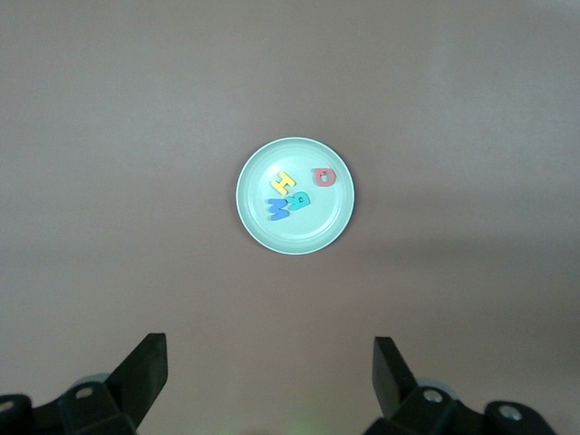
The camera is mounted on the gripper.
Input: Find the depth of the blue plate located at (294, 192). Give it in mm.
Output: 613
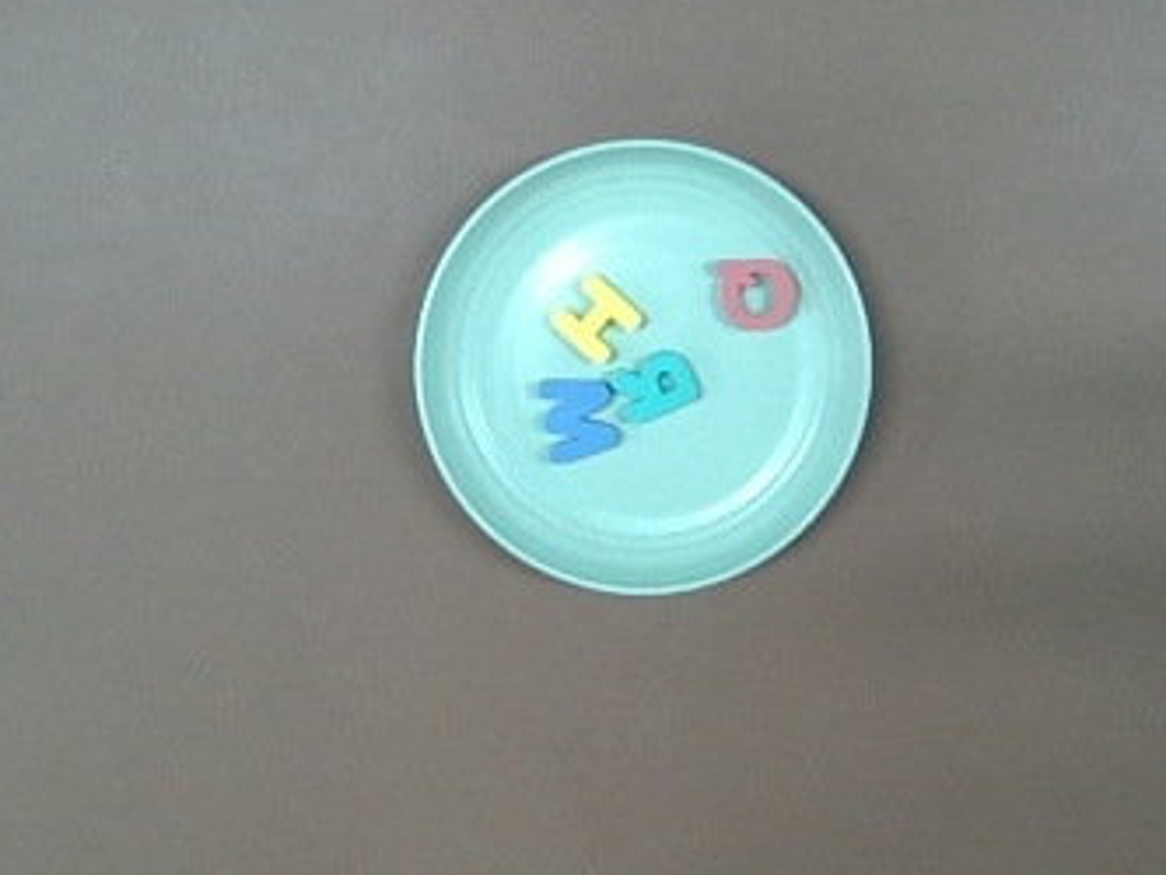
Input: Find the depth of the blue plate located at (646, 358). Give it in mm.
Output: 612
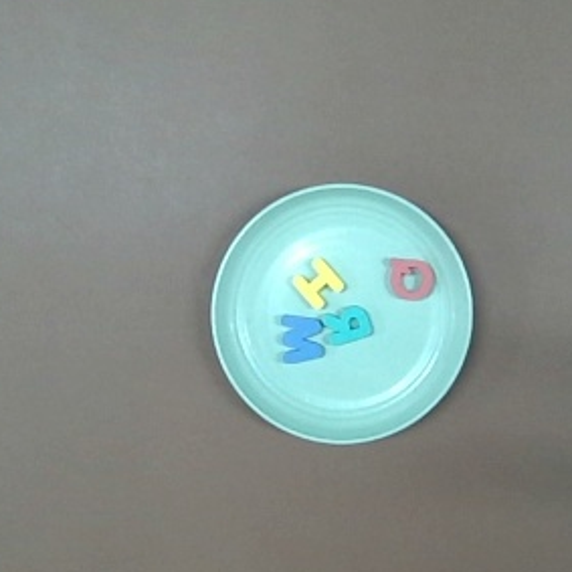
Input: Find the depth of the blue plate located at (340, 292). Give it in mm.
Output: 616
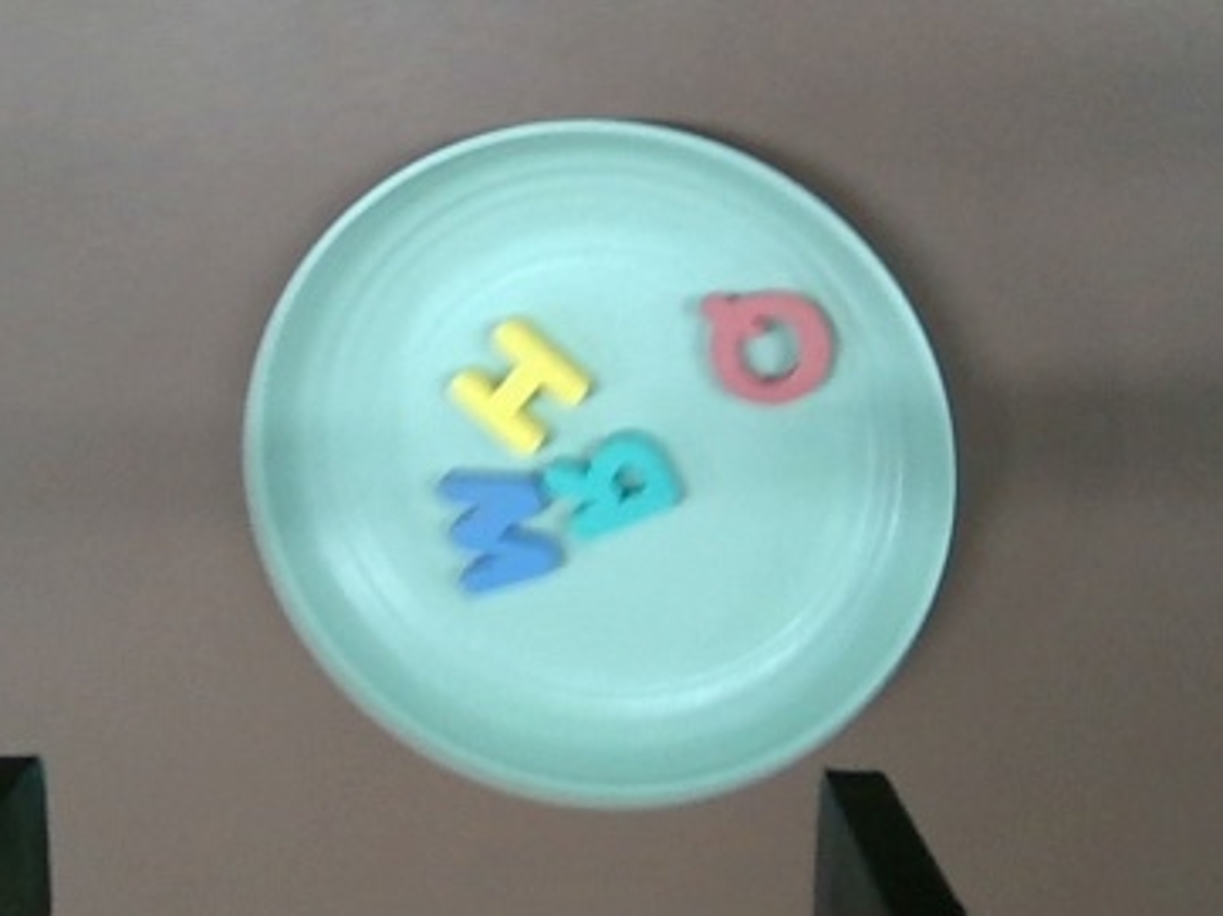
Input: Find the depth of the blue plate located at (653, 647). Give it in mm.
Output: 396
